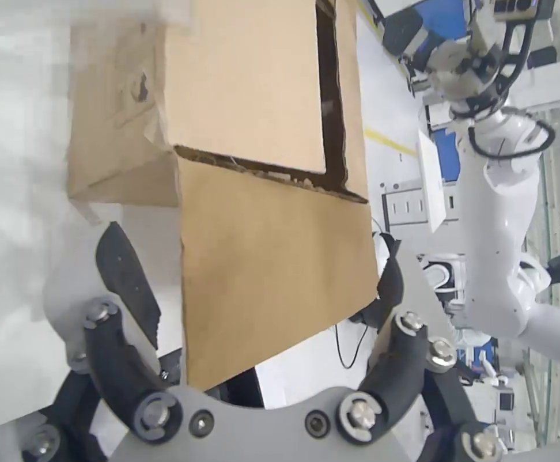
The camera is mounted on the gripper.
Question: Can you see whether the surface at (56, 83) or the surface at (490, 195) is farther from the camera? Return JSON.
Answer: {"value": "surface at (490, 195)"}

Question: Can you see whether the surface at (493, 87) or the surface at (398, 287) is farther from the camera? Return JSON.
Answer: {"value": "surface at (493, 87)"}

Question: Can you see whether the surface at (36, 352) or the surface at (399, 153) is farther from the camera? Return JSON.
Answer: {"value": "surface at (399, 153)"}

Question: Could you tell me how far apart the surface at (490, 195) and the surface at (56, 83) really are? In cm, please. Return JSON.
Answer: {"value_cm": 54.7}

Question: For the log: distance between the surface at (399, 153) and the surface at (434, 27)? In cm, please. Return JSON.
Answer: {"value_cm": 169.6}

